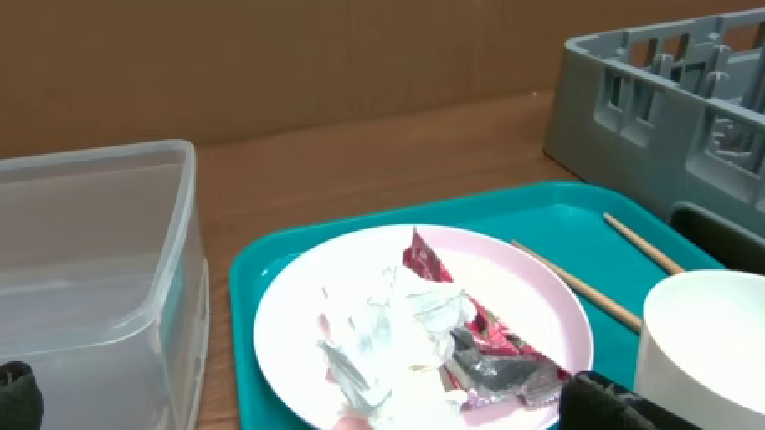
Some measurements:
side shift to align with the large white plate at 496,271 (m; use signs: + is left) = -0.127
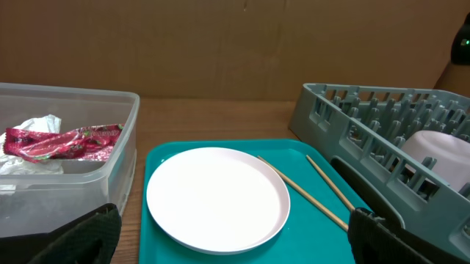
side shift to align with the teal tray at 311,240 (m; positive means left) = -0.093
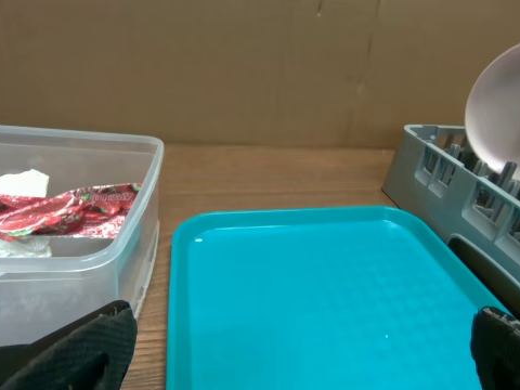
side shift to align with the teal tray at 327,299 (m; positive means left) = -0.022
